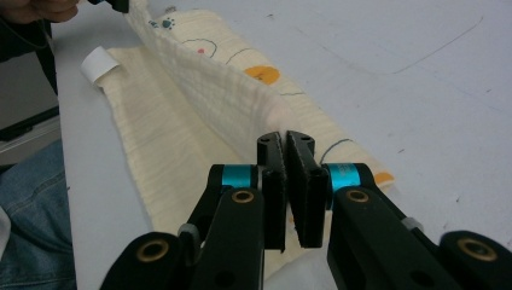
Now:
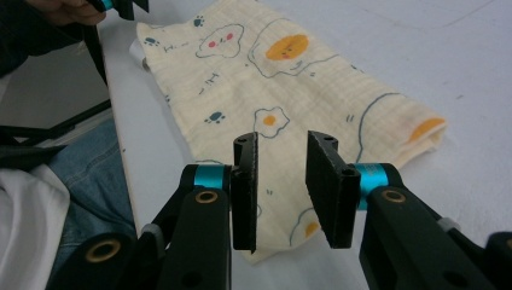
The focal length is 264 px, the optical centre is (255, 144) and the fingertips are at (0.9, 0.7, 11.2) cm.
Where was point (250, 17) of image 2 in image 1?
[224, 38]
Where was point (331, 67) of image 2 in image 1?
[298, 102]
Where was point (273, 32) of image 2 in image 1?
[245, 58]
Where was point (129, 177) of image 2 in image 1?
[72, 218]
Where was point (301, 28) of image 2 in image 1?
[271, 62]
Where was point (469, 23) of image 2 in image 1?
[414, 73]
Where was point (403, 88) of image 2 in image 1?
[353, 137]
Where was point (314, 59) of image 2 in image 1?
[283, 92]
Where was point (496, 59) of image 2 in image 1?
[435, 114]
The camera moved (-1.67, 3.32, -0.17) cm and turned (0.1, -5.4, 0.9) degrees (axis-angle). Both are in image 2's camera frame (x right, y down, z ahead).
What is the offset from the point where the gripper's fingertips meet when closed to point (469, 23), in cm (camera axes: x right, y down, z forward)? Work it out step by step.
In image 1: (414, 73)
Lens distortion: small
Corrected for the turn = (414, 73) rotated by (-0.1, 5.4, -0.9) degrees = (449, 66)
Shift in y = 66 − 23 = 43 px
Pixels from centre = 66 − 144 = -78 px
Depth = (focal length × move down − pixels from centre × move ahead) / shift = (264 × 3.32 − (-78) × (-0.17)) / 43 = (876.48 − 13.26) / 43 = 863.22 / 43 = 20.1 cm
Right of the camera ≈ 16.5 cm
Down from the camera ≈ -9.3 cm
Offset = (right, down, depth) − fingertips = (16.5, -9.3, 20.1) − (0.9, 0.7, 11.2) = (15.6, -10.0, 8.9) cm
If I closed now, would that point be between the fingertips? no
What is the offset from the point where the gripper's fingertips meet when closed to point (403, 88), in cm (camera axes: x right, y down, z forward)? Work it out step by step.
In image 1: (353, 137)
Lens distortion: small
Corrected for the turn = (353, 137) rotated by (-0.1, 5.4, -0.9) degrees = (382, 135)
Shift in y = 135 − 88 = 47 px
Pixels from centre = 135 − 144 = -9 px
Depth = (focal length × move down − pixels from centre × move ahead) / shift = (264 × 3.32 − (-9) × (-0.17)) / 47 = (876.48 − 1.53) / 47 = 874.95 / 47 = 18.6 cm
Right of the camera ≈ 10.6 cm
Down from the camera ≈ -4.0 cm
Offset = (right, down, depth) − fingertips = (10.6, -4.0, 18.6) − (0.9, 0.7, 11.2) = (9.7, -4.7, 7.4) cm
If I closed now, would that point be between the fingertips? no
